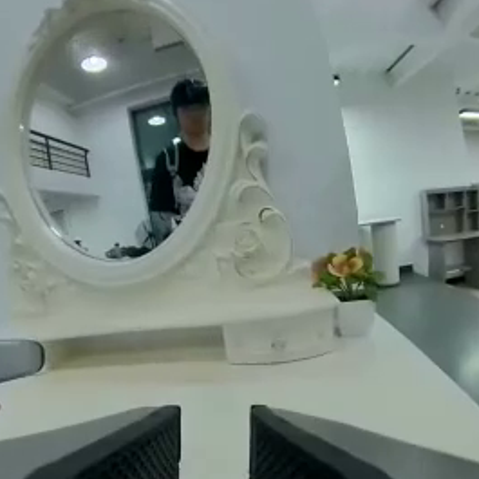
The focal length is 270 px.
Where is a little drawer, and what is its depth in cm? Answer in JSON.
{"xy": [277, 337], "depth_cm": 39.0}
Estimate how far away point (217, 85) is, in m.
0.437
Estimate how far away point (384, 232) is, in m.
2.327
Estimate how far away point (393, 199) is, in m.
2.624
